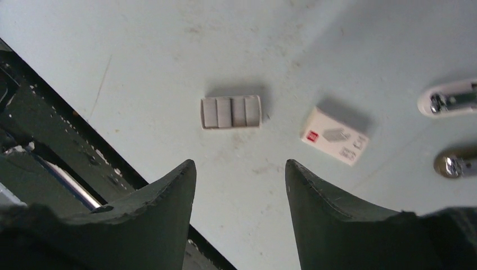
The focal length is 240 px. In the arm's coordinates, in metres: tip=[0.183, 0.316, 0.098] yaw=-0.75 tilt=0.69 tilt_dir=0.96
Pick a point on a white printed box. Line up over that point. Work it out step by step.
White printed box: pixel (327, 134)
Where the gripper would land: (251, 134)
Error right in the picture ≈ 0.068 m
Error up in the picture ≈ 0.003 m
Picture right, in the arm's axes = (cos(yaw), sin(yaw)) = (cos(-0.75), sin(-0.75)) = (0.732, -0.682)
Picture up, in the arm's axes = (-sin(yaw), cos(yaw)) = (0.682, 0.732)
Move = error right × picture right + error up × picture up = 0.068 × (0.732, -0.682) + 0.003 × (0.682, 0.732) = (0.052, -0.044) m
Target = tip + move = (0.183, 0.316) + (0.052, -0.044) = (0.235, 0.272) m
Distance to move = √(0.052² + (-0.044)²) = 0.068 m
Lined up before moving (within 0.02 m)? 0.068 ≥ 0.02, so no
